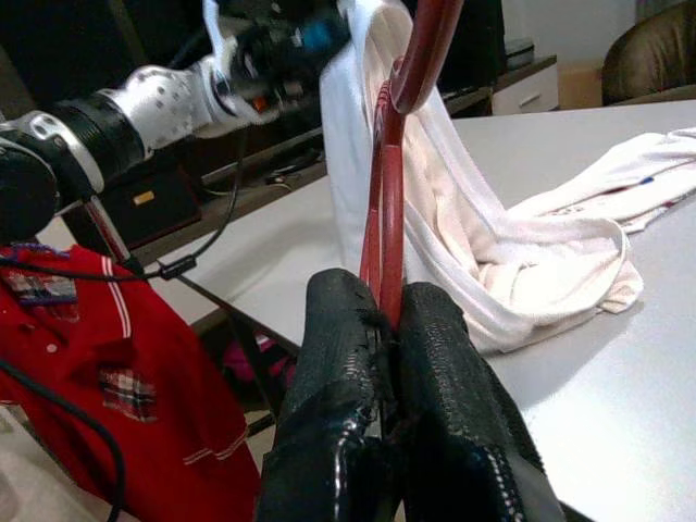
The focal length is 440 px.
range to the surface at x=606, y=224 ... 33.5cm
range to the red shirt at x=98, y=360 ... 49.4cm
range to the surface at x=443, y=250 ... 26.4cm
range to the surface at x=533, y=450 ... 5.9cm
